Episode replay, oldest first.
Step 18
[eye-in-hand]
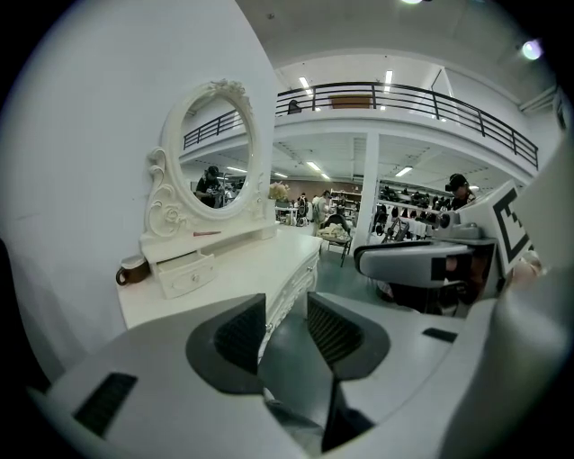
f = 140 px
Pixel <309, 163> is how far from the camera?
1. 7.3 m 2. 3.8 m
2
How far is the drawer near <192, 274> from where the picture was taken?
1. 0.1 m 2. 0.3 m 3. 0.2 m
2
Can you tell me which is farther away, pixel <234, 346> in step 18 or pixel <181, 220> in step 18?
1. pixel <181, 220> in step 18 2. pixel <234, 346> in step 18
1
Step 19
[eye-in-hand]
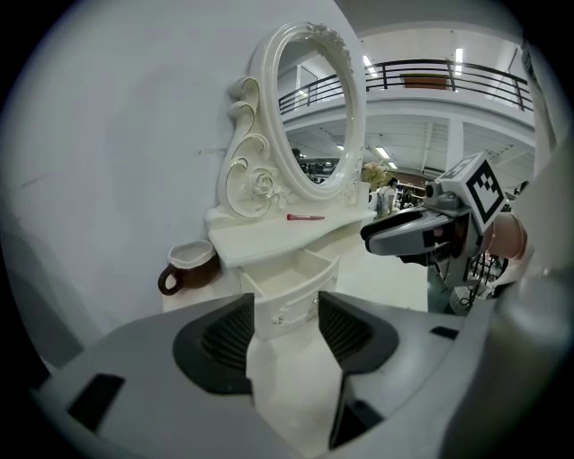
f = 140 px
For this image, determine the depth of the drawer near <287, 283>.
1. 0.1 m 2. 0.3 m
2
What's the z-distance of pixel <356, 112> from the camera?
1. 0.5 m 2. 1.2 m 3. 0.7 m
1
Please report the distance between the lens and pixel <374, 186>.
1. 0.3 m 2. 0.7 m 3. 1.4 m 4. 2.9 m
2
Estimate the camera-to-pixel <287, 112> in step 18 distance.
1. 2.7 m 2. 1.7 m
1
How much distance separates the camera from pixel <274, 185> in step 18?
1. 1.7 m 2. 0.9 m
2
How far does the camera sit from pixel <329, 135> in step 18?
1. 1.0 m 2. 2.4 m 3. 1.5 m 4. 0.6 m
2
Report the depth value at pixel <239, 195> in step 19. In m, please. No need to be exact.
0.3 m.
